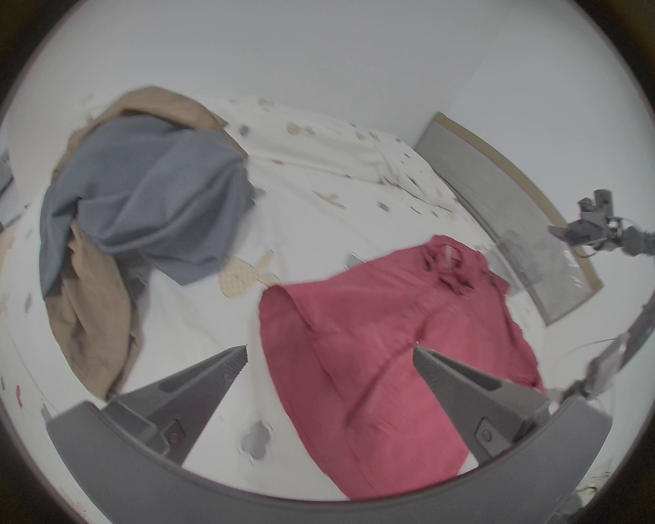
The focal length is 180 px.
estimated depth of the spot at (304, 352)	18.0 cm.
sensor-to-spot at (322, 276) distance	25.8 cm.
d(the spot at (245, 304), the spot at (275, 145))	44.3 cm.
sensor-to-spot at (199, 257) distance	18.5 cm.
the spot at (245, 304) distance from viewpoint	19.6 cm.
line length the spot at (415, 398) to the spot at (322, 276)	21.3 cm.
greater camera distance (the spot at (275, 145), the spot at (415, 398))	The spot at (275, 145).
